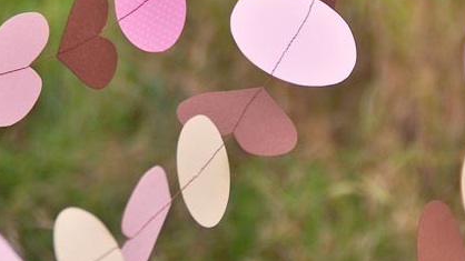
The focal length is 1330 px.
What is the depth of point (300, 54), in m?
0.55
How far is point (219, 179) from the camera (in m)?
0.56
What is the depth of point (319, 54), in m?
0.55
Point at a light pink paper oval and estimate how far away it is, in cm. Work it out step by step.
Location: (294, 37)
Opposite edges: (234, 8), (354, 66)
Span in the image = sqrt((354 - 234)^2 + (66 - 8)^2) = 133 px
True span: about 5.6 cm
Distance from the camera = focal length * true span / span in the image = 1330 * 5.6 / 133 = 56.0 cm
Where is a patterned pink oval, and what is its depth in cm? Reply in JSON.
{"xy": [150, 2], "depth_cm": 56.1}
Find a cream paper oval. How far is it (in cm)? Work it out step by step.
Location: (203, 171)
Opposite edges: (197, 116), (209, 227)
Span in the image = sqrt((209 - 197)^2 + (227 - 116)^2) = 112 px
True span: about 4.7 cm
Distance from the camera = focal length * true span / span in the image = 1330 * 4.7 / 112 = 55.8 cm
